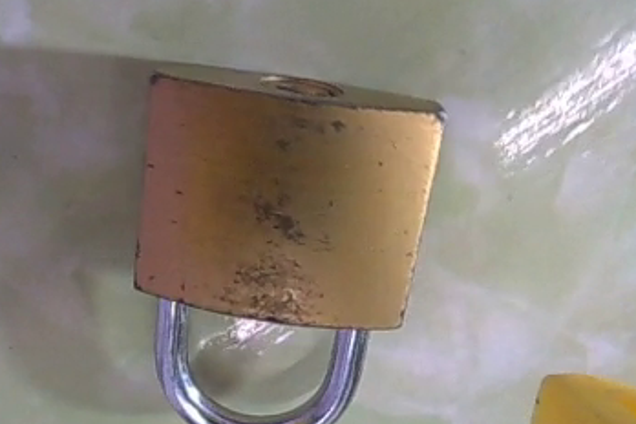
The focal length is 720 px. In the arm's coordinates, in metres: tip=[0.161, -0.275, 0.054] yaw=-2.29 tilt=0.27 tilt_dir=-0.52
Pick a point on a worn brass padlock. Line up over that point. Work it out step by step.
Worn brass padlock: pixel (286, 187)
Where the gripper would land: (253, 282)
Offset right in the image: about 0.005 m
Offset up in the image: about 0.017 m
Image right, in the arm's axes = (cos(yaw), sin(yaw)) = (cos(-2.29), sin(-2.29)) = (-0.659, -0.752)
Image up, in the arm's axes = (-sin(yaw), cos(yaw)) = (0.752, -0.659)
Move = offset right * image right + offset up * image up = 0.005 * (-0.659, -0.752) + 0.017 * (0.752, -0.659) = (0.009, -0.015) m
New position = tip + move = (0.161, -0.275) + (0.009, -0.015) = (0.170, -0.290) m
Length of the move = sqrt(0.009^2 + (-0.015)^2) = 0.017 m
Already lined up (within 0.02 m)? 0.017 < 0.02, so yes
